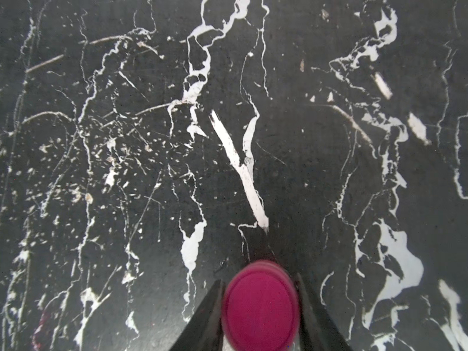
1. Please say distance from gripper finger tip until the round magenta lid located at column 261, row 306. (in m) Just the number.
0.017
